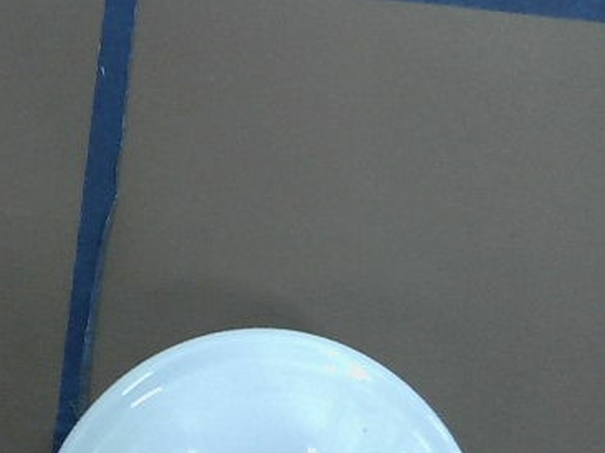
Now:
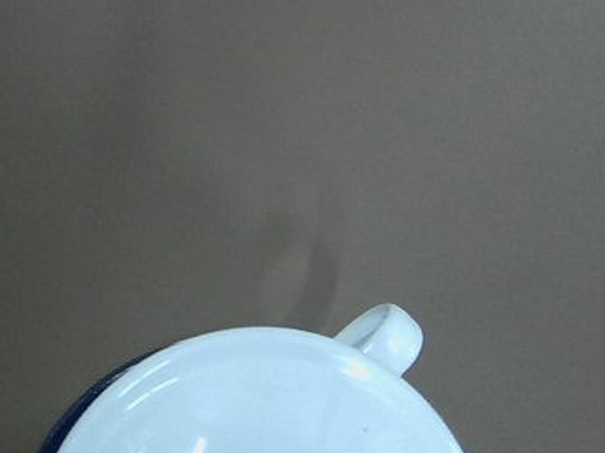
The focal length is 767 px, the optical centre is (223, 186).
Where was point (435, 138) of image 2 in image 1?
out of view
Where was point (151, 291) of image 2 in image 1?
out of view
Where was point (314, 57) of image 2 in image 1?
out of view
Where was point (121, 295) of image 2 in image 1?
out of view
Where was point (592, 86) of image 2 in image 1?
out of view
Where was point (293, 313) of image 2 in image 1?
out of view
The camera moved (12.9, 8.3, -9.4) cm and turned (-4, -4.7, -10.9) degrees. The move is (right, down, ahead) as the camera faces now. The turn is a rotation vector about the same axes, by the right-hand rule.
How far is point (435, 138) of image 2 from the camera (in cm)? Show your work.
Same point in image 1: out of view, so can't triangulate
Depth by eye ≈ 30.9 cm
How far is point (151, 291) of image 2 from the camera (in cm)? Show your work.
Same point in image 1: out of view, so can't triangulate
Depth by eye ≈ 29.9 cm
